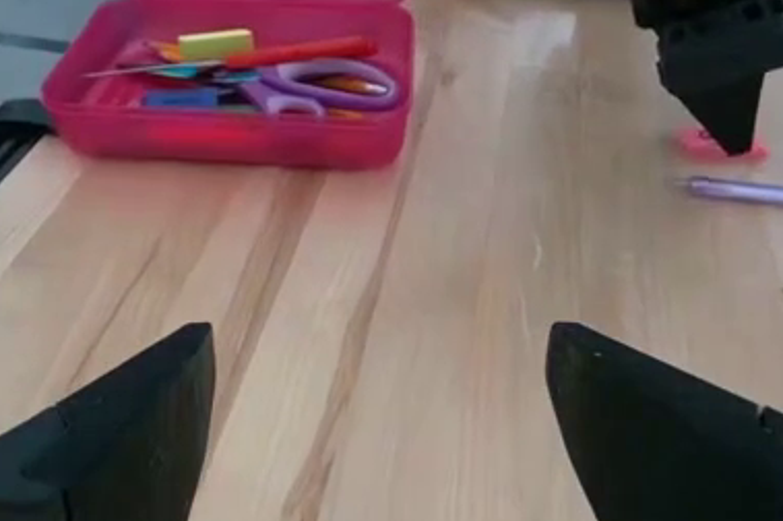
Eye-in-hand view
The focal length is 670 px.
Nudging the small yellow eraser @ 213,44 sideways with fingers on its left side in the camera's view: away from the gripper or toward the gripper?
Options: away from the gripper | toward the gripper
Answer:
toward the gripper
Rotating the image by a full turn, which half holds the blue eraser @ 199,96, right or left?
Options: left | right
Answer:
left
